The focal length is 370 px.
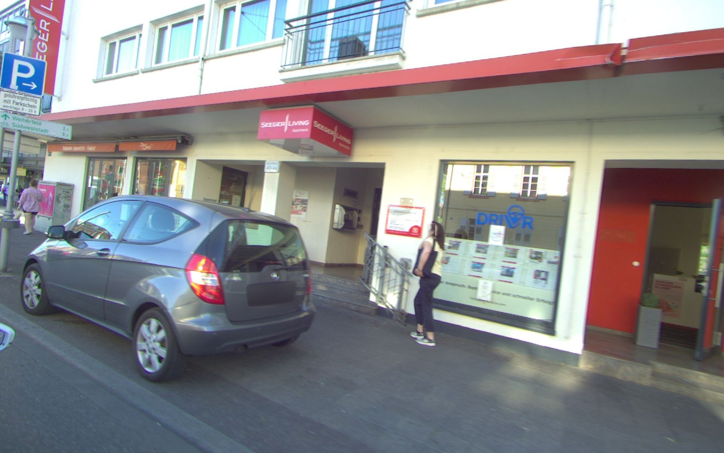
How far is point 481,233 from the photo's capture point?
11326 mm

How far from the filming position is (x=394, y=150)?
6714mm

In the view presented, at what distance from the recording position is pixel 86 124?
10238 millimetres

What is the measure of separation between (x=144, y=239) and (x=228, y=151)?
5729 mm

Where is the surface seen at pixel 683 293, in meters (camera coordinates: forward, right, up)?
(8.88, 7.63, -1.30)

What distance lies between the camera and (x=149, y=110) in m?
7.88

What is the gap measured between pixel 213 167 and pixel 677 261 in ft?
47.9

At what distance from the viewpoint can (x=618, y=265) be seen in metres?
6.59

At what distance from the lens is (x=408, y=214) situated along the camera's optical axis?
6495 mm

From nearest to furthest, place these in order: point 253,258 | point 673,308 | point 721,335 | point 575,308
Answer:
point 253,258 < point 575,308 < point 721,335 < point 673,308

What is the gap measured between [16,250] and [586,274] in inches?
473

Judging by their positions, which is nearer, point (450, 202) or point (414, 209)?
point (414, 209)

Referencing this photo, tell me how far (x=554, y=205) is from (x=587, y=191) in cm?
530

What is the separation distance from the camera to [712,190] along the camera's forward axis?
236 inches

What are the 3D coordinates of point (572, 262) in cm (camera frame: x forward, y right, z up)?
(524, 293, -36)

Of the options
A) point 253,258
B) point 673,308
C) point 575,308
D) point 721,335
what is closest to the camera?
point 253,258

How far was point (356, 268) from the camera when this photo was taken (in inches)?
422

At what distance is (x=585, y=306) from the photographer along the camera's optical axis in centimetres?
513

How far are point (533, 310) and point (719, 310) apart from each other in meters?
3.09

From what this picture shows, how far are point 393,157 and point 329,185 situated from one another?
3.55m

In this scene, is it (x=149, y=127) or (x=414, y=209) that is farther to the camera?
(x=149, y=127)

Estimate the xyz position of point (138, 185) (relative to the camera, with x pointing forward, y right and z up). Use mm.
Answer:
(11346, -6879, 1490)

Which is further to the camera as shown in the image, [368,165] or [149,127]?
[149,127]
